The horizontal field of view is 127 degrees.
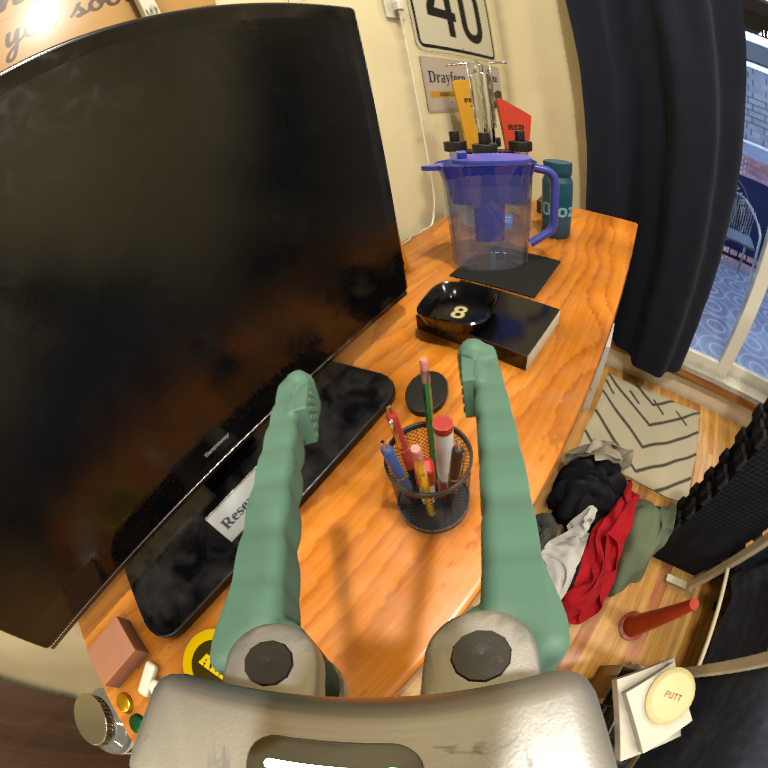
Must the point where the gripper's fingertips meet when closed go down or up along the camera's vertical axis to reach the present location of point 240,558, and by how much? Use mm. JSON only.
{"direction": "down", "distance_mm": 44}

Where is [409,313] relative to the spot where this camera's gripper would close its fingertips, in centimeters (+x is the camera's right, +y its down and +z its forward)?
(4.7, -13.2, 47.6)

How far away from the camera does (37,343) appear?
0.187 m

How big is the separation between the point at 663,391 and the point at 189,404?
2141 mm

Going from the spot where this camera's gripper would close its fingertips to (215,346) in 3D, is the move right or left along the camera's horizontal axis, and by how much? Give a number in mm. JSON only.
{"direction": "left", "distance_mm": 187}

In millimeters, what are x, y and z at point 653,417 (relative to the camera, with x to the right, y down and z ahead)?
(1400, 174, 1410)

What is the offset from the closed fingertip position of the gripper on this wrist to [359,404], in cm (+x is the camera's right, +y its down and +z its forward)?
(-3.6, 3.2, 30.7)

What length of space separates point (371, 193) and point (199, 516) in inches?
19.98

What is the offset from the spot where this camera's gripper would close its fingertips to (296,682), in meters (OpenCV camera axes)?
(-0.015, 0.051, -0.134)

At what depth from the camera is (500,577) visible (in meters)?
0.054

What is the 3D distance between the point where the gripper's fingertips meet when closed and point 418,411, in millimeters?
291

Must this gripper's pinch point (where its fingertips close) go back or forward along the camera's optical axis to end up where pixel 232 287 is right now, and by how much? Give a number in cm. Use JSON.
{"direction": "forward", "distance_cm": 16.6}

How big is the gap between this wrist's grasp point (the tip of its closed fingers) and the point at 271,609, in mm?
129

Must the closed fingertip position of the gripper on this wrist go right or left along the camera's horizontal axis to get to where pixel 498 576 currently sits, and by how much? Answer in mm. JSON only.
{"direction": "right", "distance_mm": 20}

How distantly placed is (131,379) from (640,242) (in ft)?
5.825

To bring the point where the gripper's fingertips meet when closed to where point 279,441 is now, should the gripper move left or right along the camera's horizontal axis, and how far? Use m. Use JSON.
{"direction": "left", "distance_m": 0.039}

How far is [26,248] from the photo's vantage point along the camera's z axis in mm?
154

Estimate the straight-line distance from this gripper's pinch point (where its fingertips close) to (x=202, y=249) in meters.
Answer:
0.256

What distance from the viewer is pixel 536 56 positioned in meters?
0.909

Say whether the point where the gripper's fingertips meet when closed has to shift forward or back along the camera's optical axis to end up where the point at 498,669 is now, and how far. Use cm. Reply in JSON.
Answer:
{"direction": "back", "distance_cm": 13.7}
